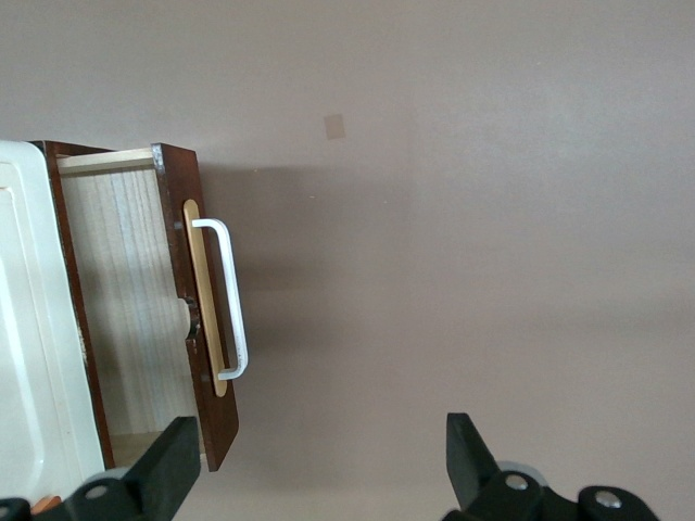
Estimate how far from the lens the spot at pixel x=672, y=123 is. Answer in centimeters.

50.3 centimeters

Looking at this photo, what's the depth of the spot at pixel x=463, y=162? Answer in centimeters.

52.8 centimeters

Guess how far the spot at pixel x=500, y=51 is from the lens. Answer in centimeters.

50.0 centimeters

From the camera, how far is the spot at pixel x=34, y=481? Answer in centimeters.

33.1 centimeters

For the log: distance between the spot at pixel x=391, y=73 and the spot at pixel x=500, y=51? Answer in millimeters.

131 millimeters

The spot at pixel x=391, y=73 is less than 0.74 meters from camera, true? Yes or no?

yes

